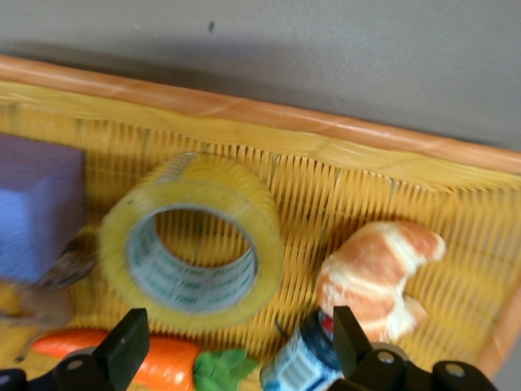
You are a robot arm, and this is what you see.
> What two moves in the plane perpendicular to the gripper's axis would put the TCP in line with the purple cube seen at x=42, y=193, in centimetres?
Left: 10.8 centimetres, then up: 6.0 centimetres
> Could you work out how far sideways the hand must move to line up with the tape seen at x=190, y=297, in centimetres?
Left: 3.8 centimetres
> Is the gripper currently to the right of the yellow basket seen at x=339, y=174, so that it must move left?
No
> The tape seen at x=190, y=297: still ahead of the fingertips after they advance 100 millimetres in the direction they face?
No
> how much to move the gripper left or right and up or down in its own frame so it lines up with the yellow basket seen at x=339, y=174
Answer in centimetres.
Right: 6.3 centimetres, then up: 6.8 centimetres
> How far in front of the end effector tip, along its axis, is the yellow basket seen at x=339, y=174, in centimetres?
Approximately 5.8 centimetres
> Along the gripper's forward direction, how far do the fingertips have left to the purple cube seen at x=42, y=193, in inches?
Approximately 0.5 inches
